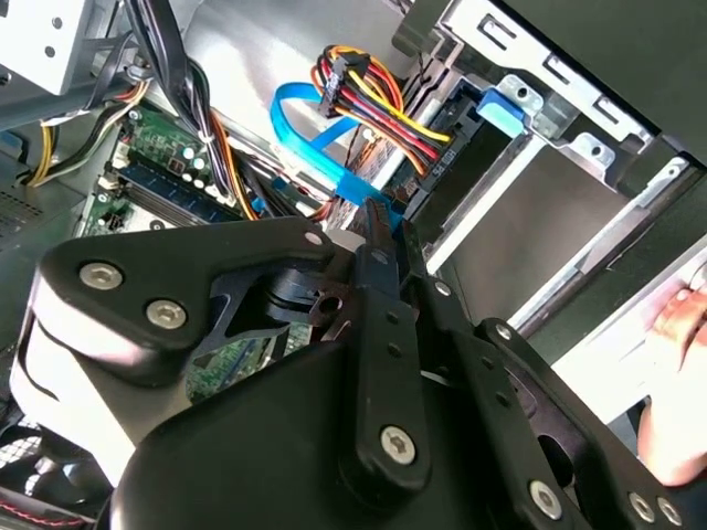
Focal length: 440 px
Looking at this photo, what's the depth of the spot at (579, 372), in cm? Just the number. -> 41.2
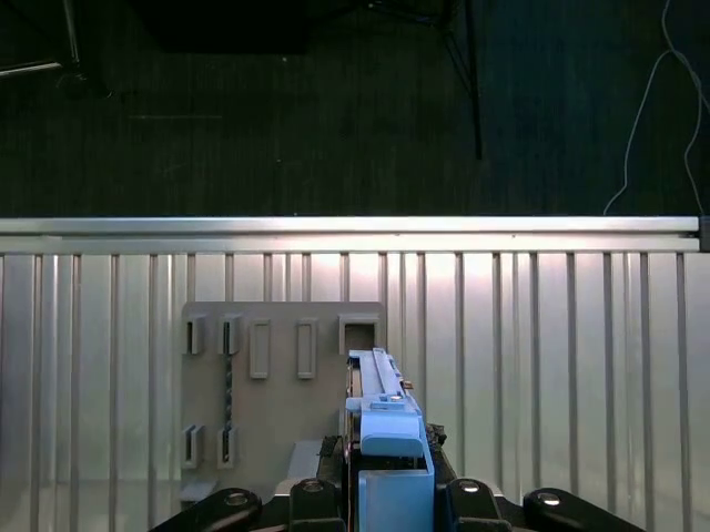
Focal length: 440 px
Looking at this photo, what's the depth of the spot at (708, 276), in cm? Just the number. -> 46.7
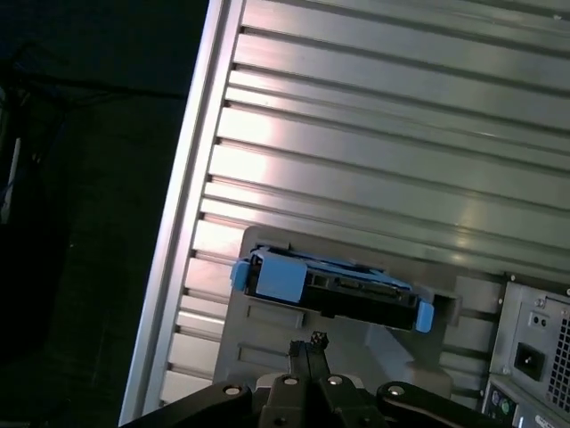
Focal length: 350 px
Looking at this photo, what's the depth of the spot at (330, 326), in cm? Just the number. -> 34.8
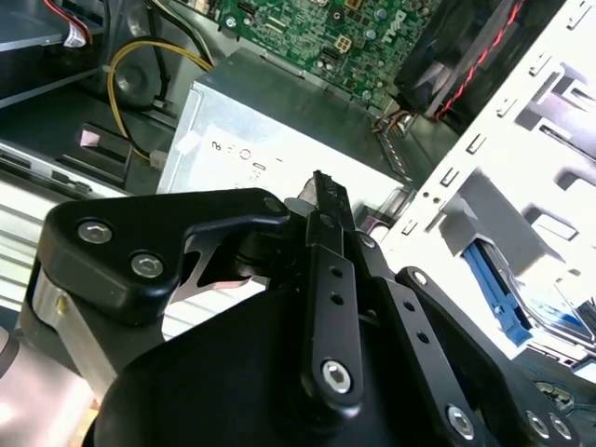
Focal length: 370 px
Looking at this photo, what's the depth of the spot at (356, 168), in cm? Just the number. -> 21.6
